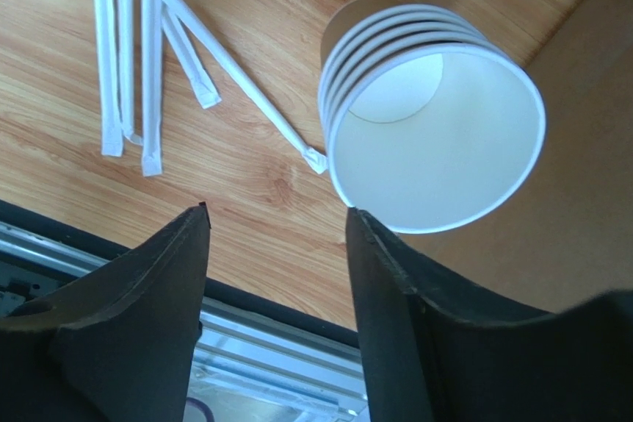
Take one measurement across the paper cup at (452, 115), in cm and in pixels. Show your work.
Actual size ≈ 9.4 cm
Edges: (320, 115), (544, 115)
Size in the image = 544 − 320 = 224 px
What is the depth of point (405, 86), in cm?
28.9
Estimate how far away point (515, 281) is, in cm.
26.7
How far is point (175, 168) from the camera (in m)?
0.36
